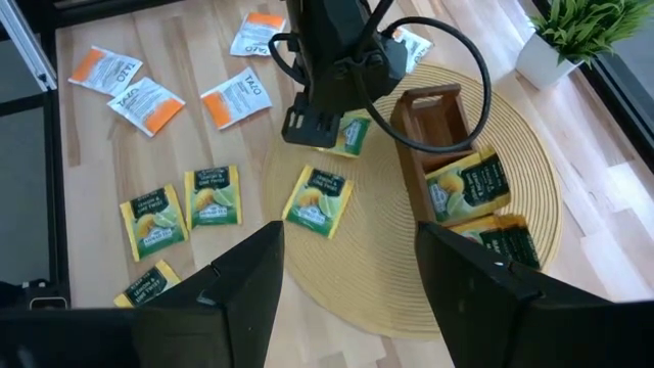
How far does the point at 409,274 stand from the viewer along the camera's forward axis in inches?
14.91

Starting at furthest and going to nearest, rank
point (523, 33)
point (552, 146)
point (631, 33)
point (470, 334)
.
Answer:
point (523, 33) > point (552, 146) > point (631, 33) > point (470, 334)

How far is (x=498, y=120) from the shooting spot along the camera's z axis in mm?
449

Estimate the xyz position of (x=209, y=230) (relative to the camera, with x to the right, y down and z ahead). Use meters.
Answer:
(-0.137, 0.059, 0.395)

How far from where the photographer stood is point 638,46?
1.519 ft

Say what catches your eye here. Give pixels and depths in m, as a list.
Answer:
- brown tray [439, 122]: 0.408 m

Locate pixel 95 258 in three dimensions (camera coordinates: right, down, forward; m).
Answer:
(-0.266, 0.090, 0.382)

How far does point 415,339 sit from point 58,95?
0.56 metres

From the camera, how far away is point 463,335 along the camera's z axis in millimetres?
83

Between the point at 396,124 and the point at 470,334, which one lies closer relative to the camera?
the point at 470,334

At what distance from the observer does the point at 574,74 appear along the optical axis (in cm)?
47.8

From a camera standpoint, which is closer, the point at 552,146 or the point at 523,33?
the point at 552,146

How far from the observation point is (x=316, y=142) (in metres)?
0.34

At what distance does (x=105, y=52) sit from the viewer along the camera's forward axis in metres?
0.48

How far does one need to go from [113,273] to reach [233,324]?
39.4 cm

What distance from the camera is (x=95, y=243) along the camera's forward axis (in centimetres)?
38.8

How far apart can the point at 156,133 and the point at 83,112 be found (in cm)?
11.0

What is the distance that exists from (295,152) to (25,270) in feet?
1.11
